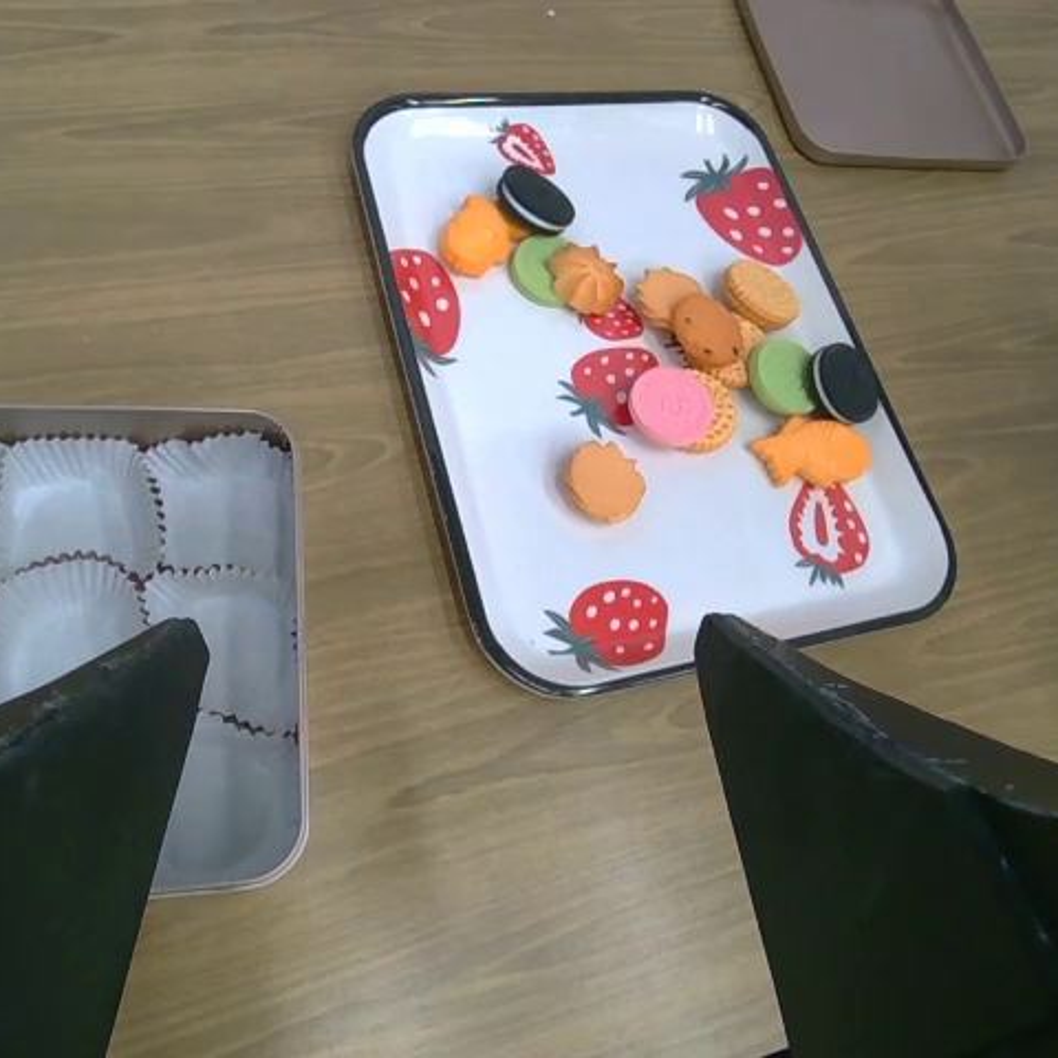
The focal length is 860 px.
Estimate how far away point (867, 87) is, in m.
0.610
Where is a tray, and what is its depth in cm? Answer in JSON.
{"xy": [693, 563], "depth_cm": 43.2}
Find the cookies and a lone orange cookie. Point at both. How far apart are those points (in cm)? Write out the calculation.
Cookies: pixel (673, 404), depth ≈ 44.3 cm
Lone orange cookie: pixel (602, 477), depth ≈ 42.2 cm
Offset in the image plane ≈ 5.6 cm
Depth offset = 44.3 - 42.2 = 2.1 cm
Straight-line distance = √(offset in the image plane² + depth offset²) = √(5.6² + 2.1²) = 6.0 cm
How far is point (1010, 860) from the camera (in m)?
0.066
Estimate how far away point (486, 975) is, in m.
0.347
